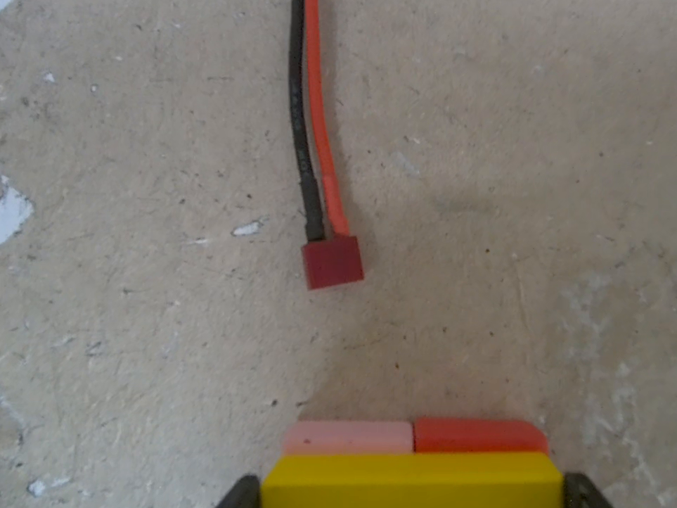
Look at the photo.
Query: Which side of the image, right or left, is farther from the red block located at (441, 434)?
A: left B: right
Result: A
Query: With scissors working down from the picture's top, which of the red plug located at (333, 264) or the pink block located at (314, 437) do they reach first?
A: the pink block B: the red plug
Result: B
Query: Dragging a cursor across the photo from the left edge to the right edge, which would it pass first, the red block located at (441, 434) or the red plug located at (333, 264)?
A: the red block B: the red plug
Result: B
